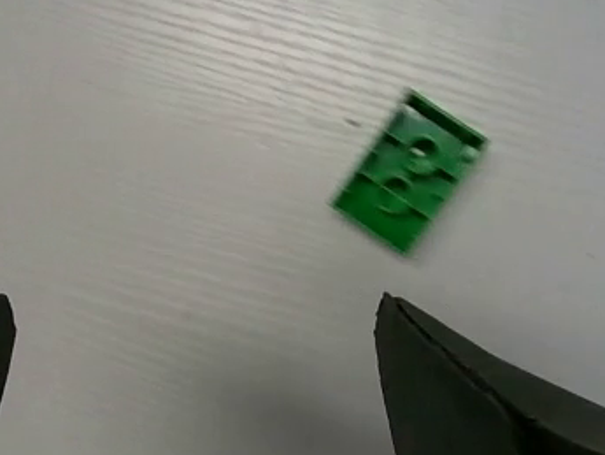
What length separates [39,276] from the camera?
0.925 ft

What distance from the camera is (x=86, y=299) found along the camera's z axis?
0.280m

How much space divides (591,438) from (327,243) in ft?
0.619

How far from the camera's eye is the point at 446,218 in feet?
0.858

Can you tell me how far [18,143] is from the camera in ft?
0.921

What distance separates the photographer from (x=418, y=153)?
0.838 ft

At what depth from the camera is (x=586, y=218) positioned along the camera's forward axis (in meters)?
0.256

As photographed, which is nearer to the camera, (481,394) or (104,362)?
(481,394)

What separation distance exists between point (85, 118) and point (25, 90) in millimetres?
30

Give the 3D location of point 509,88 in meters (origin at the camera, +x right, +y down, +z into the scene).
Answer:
(0.074, -0.050, 0.257)

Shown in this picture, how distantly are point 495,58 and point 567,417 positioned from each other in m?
0.192

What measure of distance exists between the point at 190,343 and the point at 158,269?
3.2 centimetres

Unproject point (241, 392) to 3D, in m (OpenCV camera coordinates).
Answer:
(-0.025, 0.066, 0.273)

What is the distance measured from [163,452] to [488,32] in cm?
20.6

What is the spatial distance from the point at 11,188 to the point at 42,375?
8.1 cm

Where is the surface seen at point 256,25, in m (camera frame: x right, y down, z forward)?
(-0.018, -0.078, 0.267)

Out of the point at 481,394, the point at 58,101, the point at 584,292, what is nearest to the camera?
the point at 481,394

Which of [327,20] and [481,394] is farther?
[327,20]

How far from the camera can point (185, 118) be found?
0.272m

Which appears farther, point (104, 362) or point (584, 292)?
point (104, 362)

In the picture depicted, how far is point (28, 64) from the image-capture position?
279 millimetres

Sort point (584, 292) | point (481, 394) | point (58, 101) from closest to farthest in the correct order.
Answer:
point (481, 394), point (584, 292), point (58, 101)

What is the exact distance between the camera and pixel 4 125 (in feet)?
0.922
